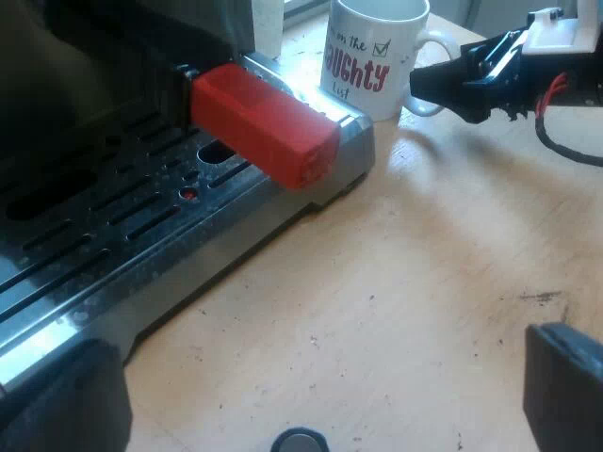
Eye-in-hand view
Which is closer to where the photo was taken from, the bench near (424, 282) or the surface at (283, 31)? The bench near (424, 282).
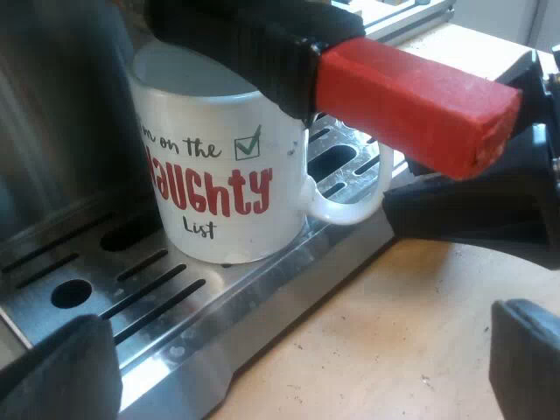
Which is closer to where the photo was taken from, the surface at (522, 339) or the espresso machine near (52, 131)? The surface at (522, 339).
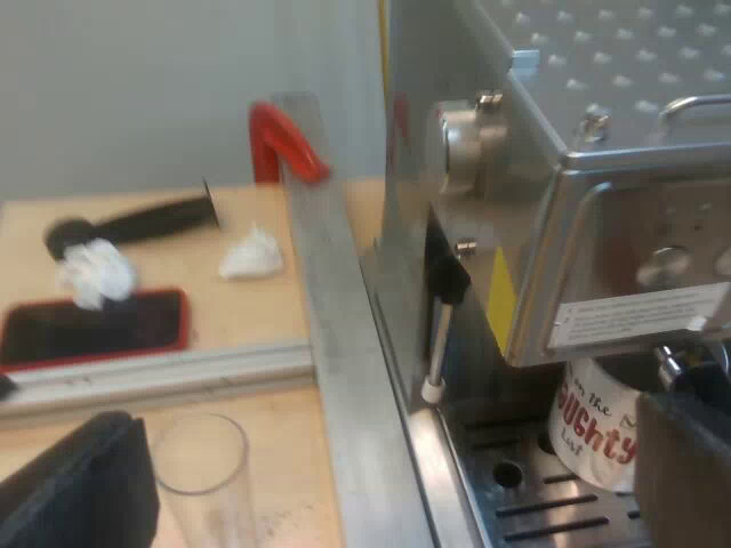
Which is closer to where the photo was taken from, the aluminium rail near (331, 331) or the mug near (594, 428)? The mug.
